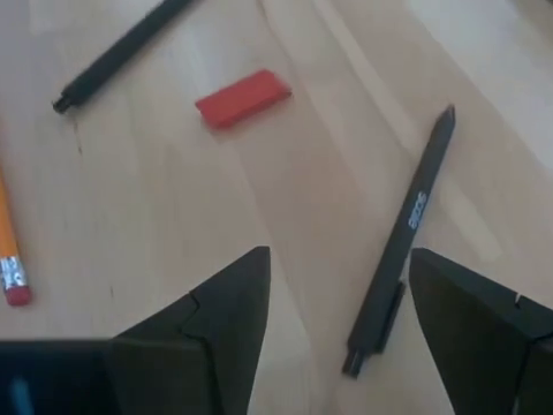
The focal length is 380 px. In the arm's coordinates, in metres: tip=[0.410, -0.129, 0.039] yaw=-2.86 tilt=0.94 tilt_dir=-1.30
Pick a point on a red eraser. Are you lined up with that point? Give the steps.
Red eraser: pixel (237, 102)
Going straight down, the gripper lands at: (336, 318)
Gap right in the picture ≈ -0.049 m
Gap up in the picture ≈ 0.111 m
Picture right, in the arm's axes = (cos(yaw), sin(yaw)) = (cos(-2.86), sin(-2.86)) = (-0.961, -0.278)
Picture up, in the arm's axes = (-sin(yaw), cos(yaw)) = (0.278, -0.961)
Move = gap right × picture right + gap up × picture up = -0.049 × (-0.961, -0.278) + 0.111 × (0.278, -0.961) = (0.078, -0.093) m
New position = tip + move = (0.410, -0.129) + (0.078, -0.093) = (0.488, -0.222) m
Length of the move = √(0.078² + (-0.093)²) = 0.121 m
Lined up (within 0.02 m)? 0.121 ≥ 0.02, so no
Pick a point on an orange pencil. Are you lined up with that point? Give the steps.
Orange pencil: pixel (17, 293)
Going straight down, the gripper lands at: (336, 318)
Gap right in the picture ≈ -0.127 m
Gap up in the picture ≈ 0.009 m
Picture right, in the arm's axes = (cos(yaw), sin(yaw)) = (cos(-2.86), sin(-2.86)) = (-0.961, -0.278)
Picture up, in the arm's axes = (-sin(yaw), cos(yaw)) = (0.278, -0.961)
Move = gap right × picture right + gap up × picture up = -0.127 × (-0.961, -0.278) + 0.009 × (0.278, -0.961) = (0.125, 0.027) m
New position = tip + move = (0.410, -0.129) + (0.125, 0.027) = (0.535, -0.102) m
Length of the move = √(0.125² + 0.027²) = 0.128 m
Lined up (within 0.02 m)? 0.128 ≥ 0.02, so no
